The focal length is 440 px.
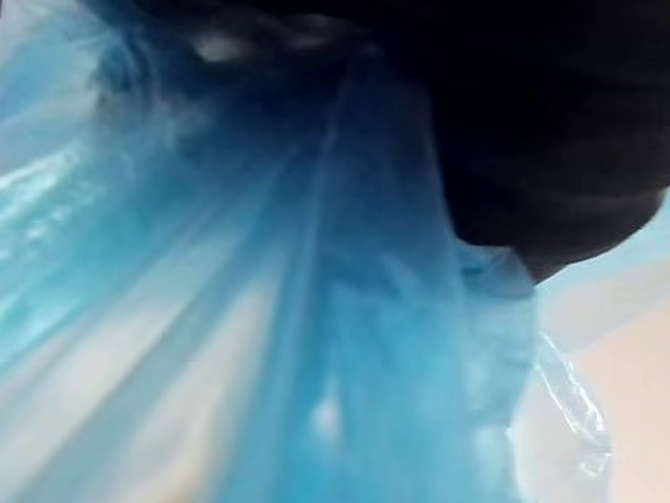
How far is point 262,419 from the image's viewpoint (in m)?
0.140

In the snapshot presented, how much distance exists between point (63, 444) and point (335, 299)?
3.93 inches

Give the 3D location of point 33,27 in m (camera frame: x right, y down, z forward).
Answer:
(-0.092, -0.069, 0.144)

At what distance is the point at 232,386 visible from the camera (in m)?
0.141

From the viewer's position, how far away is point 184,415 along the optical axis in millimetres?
142

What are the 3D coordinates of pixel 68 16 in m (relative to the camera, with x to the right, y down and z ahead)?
(-0.070, -0.061, 0.122)

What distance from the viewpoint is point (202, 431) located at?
0.141m

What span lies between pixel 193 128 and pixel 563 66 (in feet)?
0.278

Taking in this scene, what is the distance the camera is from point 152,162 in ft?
0.420

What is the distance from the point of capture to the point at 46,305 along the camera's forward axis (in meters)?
0.152

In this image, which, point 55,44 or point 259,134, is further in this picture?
point 55,44

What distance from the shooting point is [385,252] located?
111 mm

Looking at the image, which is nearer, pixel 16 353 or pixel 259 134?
pixel 259 134

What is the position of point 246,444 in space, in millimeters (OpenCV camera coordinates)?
(-28, 60, 140)

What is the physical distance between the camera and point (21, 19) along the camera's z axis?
0.152 metres

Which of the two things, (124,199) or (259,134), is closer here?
(259,134)

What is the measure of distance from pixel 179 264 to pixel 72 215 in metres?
0.037

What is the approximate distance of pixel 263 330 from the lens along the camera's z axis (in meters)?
0.139

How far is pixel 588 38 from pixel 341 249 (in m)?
0.071

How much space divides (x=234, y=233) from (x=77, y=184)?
5.3 centimetres

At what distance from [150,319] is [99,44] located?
0.081 meters
